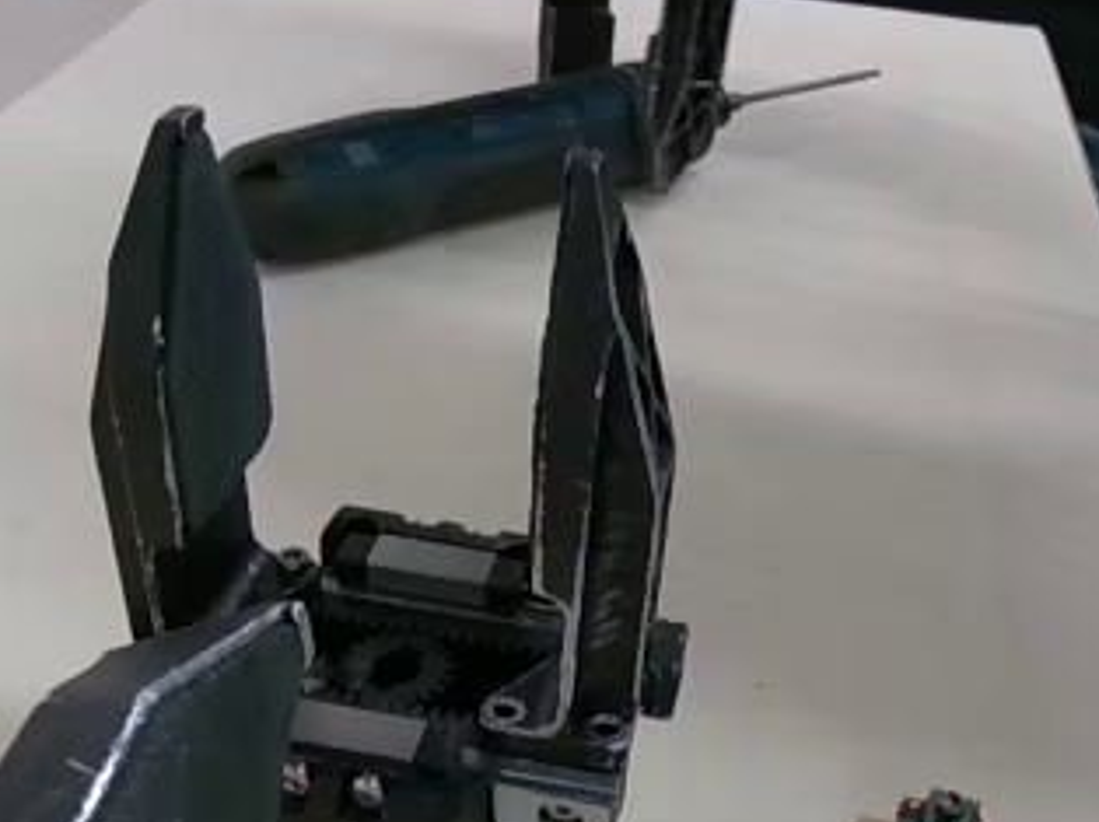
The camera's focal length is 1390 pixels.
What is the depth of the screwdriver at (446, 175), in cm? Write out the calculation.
Real size ≈ 3.5 cm
Edge pixels: (431, 108), (459, 227)
Apparent size = sqrt((459 - 431)^2 + (227 - 108)^2) = 122 px
Depth = focal length * real size / apparent size = 1390 * 3.5 / 122 = 39.9 cm
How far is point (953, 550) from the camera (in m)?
0.329
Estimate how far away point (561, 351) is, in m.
0.155
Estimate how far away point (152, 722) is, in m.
0.076
